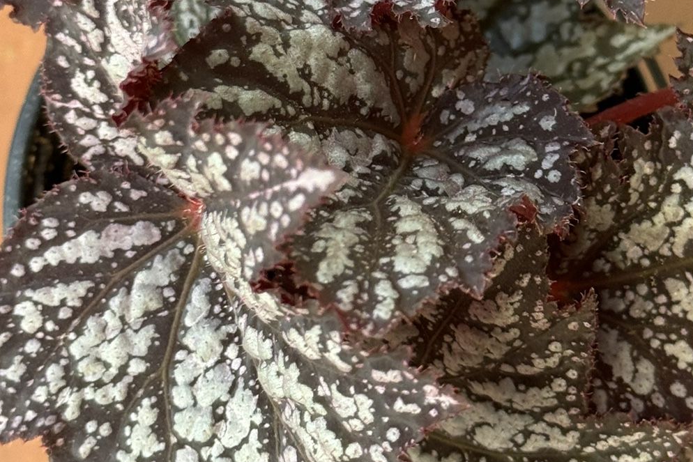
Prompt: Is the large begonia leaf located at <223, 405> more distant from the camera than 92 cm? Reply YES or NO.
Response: NO

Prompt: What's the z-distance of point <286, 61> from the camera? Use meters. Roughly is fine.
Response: approximately 0.37 m

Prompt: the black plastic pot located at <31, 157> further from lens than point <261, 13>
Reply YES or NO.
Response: YES

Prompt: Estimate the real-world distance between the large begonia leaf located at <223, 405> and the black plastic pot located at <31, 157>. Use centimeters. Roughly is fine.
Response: approximately 11 cm

